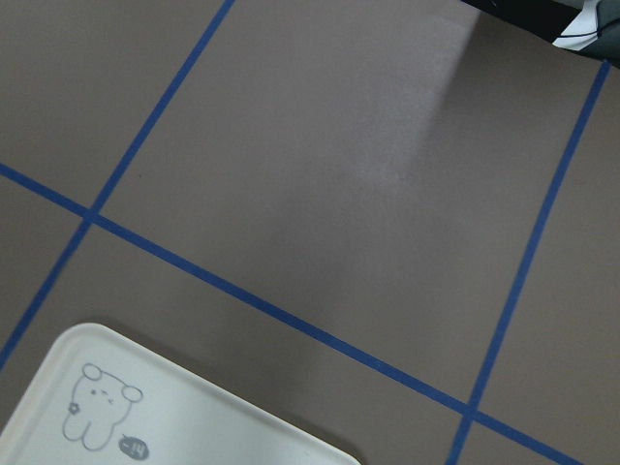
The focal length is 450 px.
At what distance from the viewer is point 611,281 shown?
42.5cm

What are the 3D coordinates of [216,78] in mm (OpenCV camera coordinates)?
(-100, -162, 475)

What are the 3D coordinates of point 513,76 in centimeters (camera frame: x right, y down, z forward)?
(21.8, -16.6, 47.7)

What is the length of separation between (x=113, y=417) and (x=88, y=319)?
92 mm

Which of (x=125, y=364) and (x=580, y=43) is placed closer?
(x=125, y=364)

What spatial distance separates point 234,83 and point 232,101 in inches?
0.81

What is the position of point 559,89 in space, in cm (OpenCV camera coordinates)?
(26.5, -15.0, 47.3)

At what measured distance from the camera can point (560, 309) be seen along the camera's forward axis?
0.419m

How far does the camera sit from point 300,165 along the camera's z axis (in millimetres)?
453

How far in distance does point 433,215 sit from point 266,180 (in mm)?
169

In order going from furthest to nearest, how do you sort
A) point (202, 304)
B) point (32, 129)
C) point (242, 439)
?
1. point (32, 129)
2. point (202, 304)
3. point (242, 439)

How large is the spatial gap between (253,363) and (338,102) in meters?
0.276

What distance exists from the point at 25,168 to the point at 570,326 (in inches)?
21.78

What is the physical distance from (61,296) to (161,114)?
20.5 centimetres

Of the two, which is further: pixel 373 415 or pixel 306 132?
pixel 306 132

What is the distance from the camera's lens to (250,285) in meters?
0.425

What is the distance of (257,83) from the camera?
0.474 meters

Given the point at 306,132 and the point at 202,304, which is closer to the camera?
the point at 202,304

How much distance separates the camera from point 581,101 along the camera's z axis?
0.471m

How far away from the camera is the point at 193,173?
1.478 feet

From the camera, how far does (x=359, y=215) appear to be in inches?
17.35

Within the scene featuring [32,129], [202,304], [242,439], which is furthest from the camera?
[32,129]

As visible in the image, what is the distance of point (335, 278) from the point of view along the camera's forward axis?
16.78 inches
